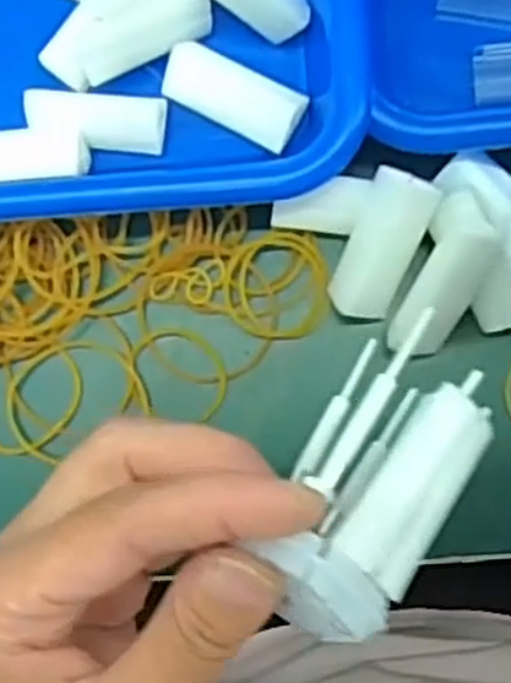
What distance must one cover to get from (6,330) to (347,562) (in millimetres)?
160

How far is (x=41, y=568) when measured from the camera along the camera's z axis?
0.638 ft

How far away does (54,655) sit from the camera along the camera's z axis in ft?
0.676

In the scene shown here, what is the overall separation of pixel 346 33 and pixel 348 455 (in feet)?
0.465

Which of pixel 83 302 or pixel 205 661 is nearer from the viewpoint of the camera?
pixel 205 661

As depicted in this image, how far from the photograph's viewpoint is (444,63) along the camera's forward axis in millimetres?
309

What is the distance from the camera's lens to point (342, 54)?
0.285 metres

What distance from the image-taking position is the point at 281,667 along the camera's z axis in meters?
0.373

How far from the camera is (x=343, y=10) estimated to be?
11.26 inches

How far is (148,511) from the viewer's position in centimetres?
19.1

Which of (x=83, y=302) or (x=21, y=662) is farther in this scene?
(x=83, y=302)

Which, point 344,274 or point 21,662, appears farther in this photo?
point 344,274

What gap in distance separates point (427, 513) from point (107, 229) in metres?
0.153

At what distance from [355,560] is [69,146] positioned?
17.0 cm

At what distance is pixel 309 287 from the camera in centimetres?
30.8

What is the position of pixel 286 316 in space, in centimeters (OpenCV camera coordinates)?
(1.0, -0.8, 30.8)

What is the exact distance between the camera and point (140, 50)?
29.7 cm

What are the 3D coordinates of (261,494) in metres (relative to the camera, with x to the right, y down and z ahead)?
(0.001, 0.031, 0.190)

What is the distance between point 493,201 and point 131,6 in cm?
12.8

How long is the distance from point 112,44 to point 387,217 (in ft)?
0.343

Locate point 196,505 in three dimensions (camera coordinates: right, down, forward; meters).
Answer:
(-0.012, 0.034, 0.191)
